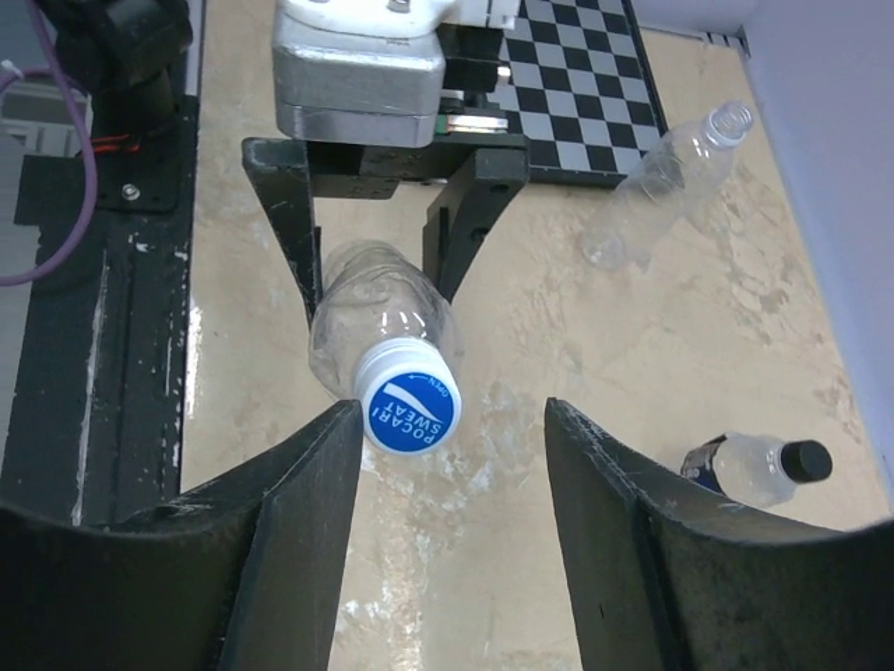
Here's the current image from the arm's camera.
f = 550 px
The side of the image the black cap @ (805, 460) must move toward to reach the bottle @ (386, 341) is the left.
Along the image's vertical axis, the black cap @ (805, 460) is displaced from the bottle in this direction: down.
Compared with the black cap @ (805, 460), the bottle is, in distance from the camera, closer.
